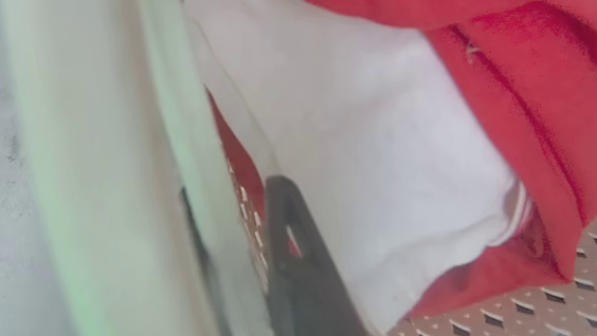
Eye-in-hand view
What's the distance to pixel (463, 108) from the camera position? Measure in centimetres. 16.7
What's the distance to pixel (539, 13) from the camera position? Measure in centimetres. 15.8
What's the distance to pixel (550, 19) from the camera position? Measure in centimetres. 15.9
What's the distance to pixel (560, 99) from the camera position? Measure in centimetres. 16.5
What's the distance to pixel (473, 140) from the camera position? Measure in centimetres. 16.9
